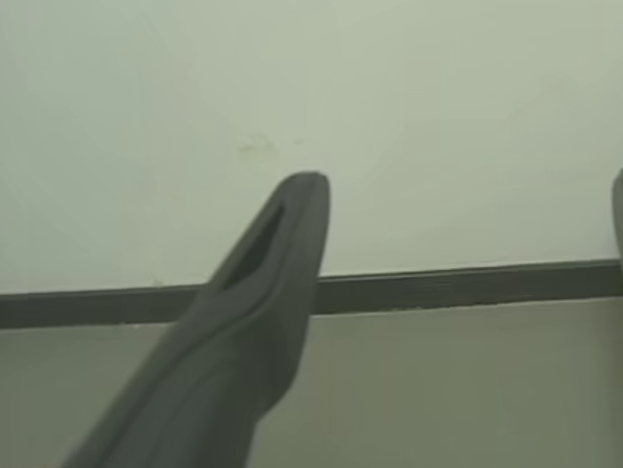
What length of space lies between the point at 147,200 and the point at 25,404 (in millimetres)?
255

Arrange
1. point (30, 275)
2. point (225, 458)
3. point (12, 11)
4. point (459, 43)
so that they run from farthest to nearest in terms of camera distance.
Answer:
1. point (30, 275)
2. point (12, 11)
3. point (459, 43)
4. point (225, 458)

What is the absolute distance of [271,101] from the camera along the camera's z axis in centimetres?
61.6

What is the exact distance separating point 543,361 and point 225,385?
0.607 metres

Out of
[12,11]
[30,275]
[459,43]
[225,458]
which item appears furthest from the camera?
[30,275]

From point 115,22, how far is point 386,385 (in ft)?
1.270

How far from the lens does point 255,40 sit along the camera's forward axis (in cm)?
57.8

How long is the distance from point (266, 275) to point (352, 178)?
554 millimetres

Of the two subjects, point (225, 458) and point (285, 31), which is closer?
point (225, 458)

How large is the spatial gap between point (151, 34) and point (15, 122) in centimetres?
17.5

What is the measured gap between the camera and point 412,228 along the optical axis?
67.4 cm

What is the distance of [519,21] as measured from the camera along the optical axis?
503 mm

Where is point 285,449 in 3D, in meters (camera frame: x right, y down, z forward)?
(-0.019, 0.189, 0.676)

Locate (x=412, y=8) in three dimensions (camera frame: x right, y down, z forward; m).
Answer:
(0.073, -0.168, 0.521)

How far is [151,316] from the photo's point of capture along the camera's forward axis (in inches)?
32.97

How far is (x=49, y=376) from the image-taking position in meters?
0.842

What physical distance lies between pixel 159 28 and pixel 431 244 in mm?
298

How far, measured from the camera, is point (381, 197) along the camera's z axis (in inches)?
25.87

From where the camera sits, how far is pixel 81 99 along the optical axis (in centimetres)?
66.4

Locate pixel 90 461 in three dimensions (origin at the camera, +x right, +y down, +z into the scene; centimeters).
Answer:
(-2.0, 2.1, 7.6)

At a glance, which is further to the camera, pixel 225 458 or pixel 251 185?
pixel 251 185

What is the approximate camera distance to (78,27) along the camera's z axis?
24.23 inches
